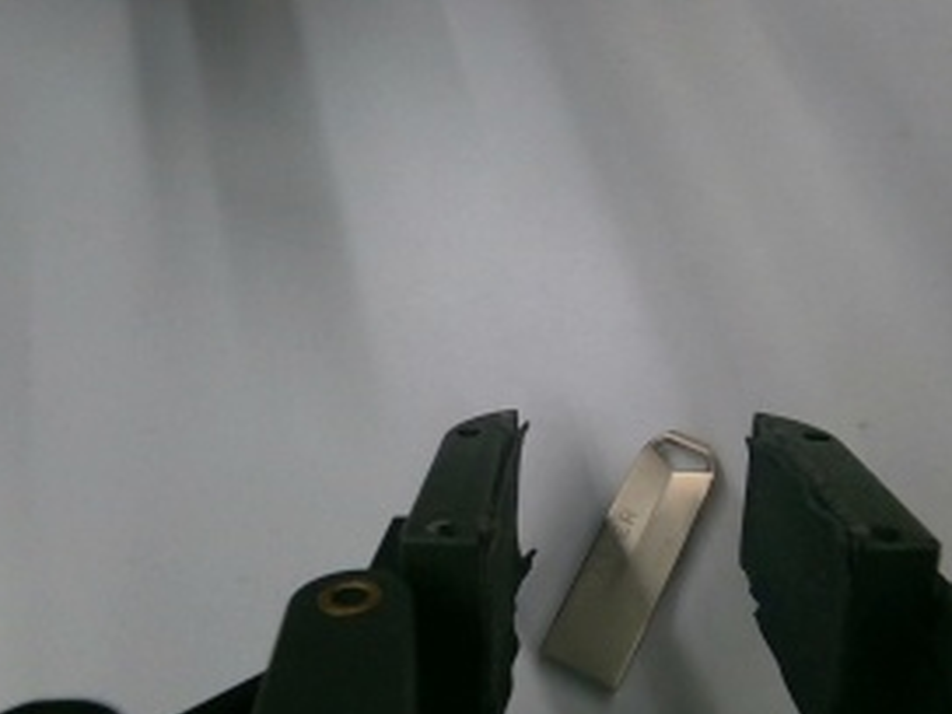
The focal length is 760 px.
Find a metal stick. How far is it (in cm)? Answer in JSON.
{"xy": [631, 554], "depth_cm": 11.2}
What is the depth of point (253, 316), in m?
0.138
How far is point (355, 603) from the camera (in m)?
0.065
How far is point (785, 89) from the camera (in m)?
0.147
